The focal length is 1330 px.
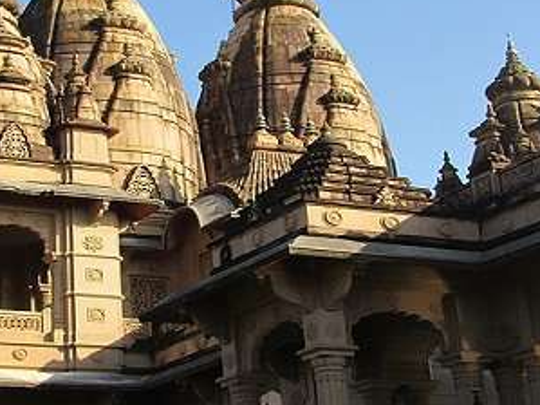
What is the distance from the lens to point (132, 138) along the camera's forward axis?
35318 mm

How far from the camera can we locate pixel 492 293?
19.8 metres

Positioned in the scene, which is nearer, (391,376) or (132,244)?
(391,376)

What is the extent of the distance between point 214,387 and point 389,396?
536 cm

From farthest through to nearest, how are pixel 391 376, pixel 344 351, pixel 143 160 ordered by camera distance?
pixel 143 160 → pixel 391 376 → pixel 344 351

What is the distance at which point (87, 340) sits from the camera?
27853mm

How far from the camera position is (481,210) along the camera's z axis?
20076 mm

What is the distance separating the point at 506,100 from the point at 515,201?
19.3 meters

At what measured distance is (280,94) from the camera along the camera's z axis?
136ft

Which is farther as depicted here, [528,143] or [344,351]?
[528,143]

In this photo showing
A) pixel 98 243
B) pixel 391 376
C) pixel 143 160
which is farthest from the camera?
pixel 143 160

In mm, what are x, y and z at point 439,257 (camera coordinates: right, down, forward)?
(2382, 773, 18758)

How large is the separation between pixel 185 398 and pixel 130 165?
8765 mm

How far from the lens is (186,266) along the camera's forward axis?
3271 centimetres

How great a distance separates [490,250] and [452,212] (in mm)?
860

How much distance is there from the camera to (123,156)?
115 ft

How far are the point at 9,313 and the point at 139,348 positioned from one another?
9.57 ft

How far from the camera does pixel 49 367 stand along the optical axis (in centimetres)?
2730

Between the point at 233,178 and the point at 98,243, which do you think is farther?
the point at 233,178

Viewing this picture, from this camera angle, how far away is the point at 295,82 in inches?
1644

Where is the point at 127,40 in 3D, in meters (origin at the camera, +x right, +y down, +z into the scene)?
(-4.02, -4.56, 37.51)

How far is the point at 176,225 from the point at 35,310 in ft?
14.0

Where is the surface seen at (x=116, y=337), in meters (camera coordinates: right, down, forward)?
(-3.26, 2.85, 28.28)
